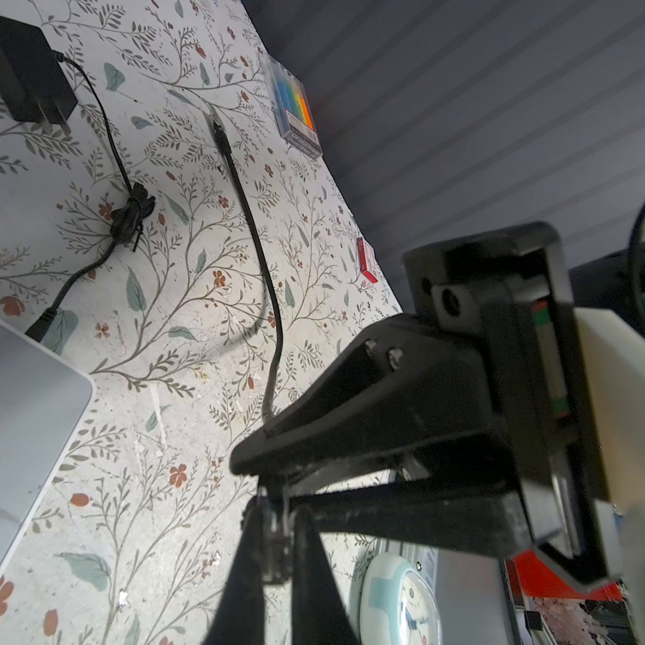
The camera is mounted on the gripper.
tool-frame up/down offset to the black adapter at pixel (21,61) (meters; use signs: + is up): 0.122
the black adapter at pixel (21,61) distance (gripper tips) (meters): 0.285
